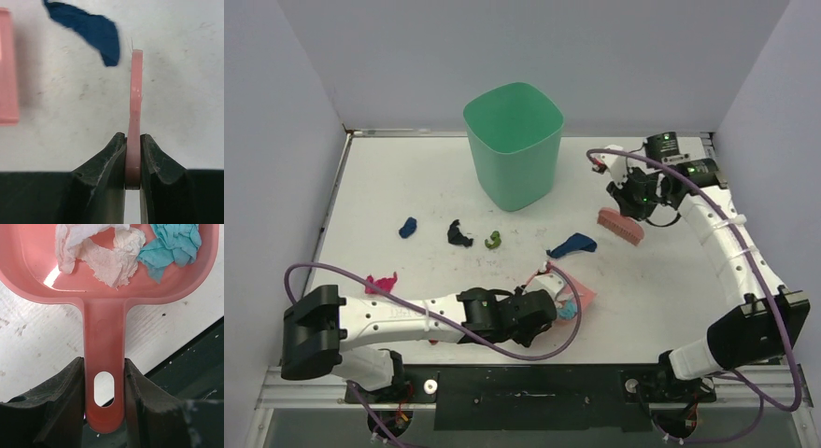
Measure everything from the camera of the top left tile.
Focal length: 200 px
distance camera to the dark blue scrap @ (89, 30):
31 centimeters
point (116, 118) to the pink hand brush @ (136, 93) depth separation:
19 centimeters
lens-to-point (93, 46) distance:
32 centimeters
distance point (221, 75) to the dark blue scrap @ (89, 30):
24 centimeters
point (221, 75) depth:
34 centimeters
